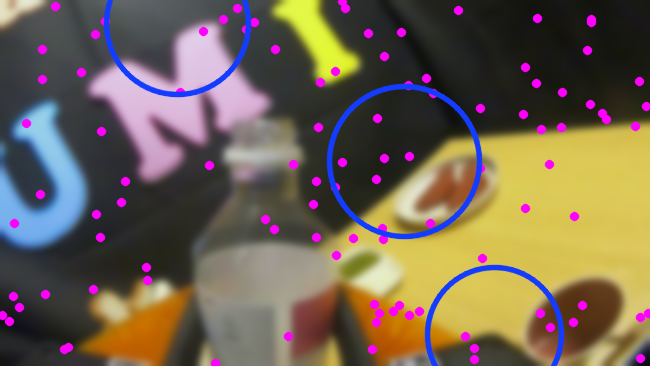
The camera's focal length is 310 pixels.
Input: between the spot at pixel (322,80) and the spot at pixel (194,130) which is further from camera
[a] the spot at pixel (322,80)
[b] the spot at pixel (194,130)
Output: a
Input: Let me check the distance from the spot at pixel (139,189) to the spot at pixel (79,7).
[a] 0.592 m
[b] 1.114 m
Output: a
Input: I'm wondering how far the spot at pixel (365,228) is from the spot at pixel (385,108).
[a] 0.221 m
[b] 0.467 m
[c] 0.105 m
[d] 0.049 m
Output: b
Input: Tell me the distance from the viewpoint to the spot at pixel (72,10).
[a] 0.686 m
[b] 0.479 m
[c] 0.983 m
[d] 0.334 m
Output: b
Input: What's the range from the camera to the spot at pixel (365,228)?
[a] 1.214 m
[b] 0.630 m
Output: b
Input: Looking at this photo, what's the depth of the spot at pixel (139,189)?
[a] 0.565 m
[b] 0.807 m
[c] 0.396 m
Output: a
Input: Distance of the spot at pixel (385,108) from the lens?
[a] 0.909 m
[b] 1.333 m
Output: a
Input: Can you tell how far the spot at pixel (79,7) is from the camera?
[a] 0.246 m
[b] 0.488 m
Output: b
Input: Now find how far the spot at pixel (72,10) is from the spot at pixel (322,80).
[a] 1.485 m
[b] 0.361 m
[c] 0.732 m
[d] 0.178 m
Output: c
